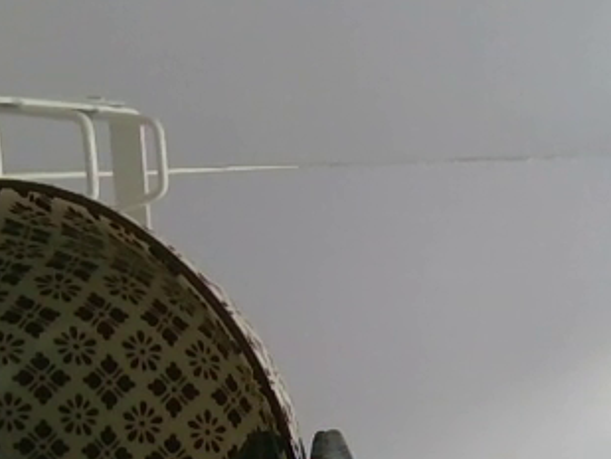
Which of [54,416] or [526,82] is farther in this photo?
[526,82]

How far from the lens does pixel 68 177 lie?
1.900 ft

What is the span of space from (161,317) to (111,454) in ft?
0.111

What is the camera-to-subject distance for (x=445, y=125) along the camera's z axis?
0.620 m

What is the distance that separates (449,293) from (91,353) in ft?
1.648

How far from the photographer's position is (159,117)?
0.535m

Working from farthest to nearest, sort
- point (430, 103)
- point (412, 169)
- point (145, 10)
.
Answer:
1. point (412, 169)
2. point (430, 103)
3. point (145, 10)

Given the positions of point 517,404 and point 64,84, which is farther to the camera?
point 517,404

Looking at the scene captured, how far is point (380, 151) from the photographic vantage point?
0.647 meters

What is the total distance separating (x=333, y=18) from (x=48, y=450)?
0.341m

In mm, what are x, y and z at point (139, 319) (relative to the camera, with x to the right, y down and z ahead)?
(-36, 20, 166)

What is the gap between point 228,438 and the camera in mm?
155

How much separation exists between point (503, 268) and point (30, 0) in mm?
432

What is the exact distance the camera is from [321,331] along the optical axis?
1.974ft

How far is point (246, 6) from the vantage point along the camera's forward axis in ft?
1.427

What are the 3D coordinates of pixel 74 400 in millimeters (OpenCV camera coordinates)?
(-52, 39, 173)

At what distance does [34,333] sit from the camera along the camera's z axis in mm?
173

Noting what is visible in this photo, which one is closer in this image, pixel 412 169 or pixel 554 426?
pixel 554 426

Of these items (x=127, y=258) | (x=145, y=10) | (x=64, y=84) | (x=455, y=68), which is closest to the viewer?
(x=127, y=258)

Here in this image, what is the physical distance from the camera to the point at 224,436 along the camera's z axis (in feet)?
0.508

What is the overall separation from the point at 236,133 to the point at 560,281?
31.7 cm

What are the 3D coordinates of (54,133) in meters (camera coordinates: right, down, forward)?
(-0.168, -0.063, 0.534)

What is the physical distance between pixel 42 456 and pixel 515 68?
1.499ft
